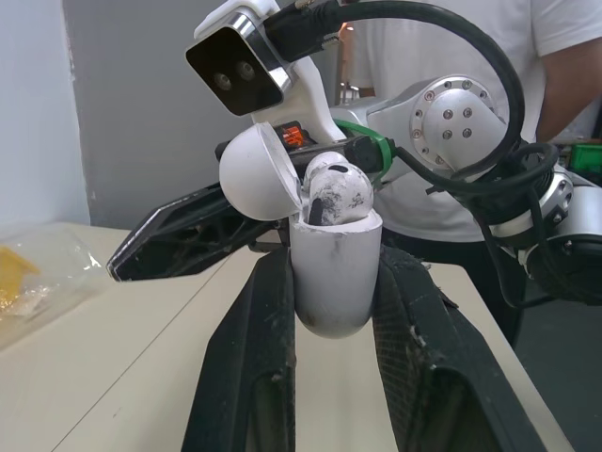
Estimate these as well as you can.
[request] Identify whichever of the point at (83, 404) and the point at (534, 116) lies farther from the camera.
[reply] The point at (534, 116)
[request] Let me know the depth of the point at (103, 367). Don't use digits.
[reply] Fourteen inches
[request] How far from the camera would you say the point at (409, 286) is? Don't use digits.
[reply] Three inches
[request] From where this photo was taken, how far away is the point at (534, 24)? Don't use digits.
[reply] Twenty-four inches
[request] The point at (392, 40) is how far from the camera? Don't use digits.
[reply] Twenty-eight inches
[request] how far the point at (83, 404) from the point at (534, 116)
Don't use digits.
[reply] Thirty-one inches
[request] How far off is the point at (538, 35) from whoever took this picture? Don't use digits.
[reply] Twenty-four inches
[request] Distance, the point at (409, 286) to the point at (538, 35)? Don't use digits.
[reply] Twenty-eight inches
